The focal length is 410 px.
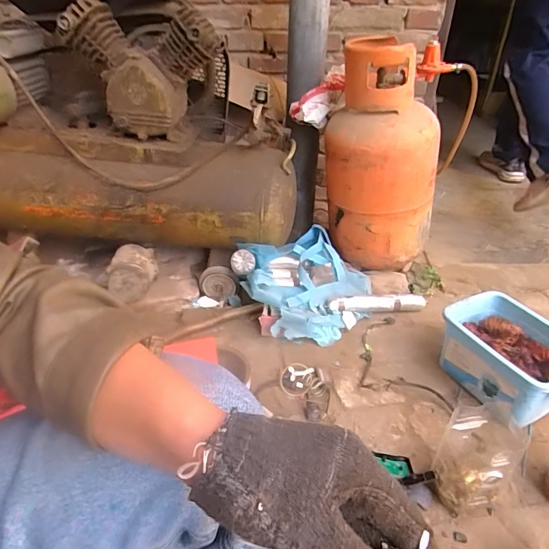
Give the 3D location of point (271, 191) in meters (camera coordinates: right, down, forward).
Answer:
(-0.008, -0.213, 1.065)

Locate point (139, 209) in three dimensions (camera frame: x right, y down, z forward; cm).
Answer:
(-34.6, -16.8, 108.3)

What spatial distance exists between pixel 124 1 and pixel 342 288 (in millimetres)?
866

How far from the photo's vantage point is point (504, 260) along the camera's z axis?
1.30m

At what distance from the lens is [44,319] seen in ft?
0.94

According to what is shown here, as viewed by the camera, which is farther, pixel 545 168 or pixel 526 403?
pixel 545 168

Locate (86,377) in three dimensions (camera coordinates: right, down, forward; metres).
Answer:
(-0.119, 0.065, 0.268)

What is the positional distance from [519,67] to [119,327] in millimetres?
1473

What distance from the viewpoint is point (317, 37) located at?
112.1cm

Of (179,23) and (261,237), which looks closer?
(179,23)

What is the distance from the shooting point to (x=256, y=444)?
0.709 feet

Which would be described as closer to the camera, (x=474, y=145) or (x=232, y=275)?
(x=232, y=275)

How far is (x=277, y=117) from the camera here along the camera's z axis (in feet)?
4.27

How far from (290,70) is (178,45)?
39.3 cm

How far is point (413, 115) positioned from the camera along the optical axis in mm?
990

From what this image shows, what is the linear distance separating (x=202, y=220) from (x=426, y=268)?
69.9 centimetres

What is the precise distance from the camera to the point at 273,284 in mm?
1073

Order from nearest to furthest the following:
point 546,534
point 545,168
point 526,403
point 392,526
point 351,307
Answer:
point 392,526
point 546,534
point 526,403
point 351,307
point 545,168

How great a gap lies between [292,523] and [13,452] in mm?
236

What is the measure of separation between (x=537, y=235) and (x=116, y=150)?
1.36m

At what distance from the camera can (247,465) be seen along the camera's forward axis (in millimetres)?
209

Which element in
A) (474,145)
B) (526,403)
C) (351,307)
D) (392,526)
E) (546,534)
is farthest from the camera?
(474,145)

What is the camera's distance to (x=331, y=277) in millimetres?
1132
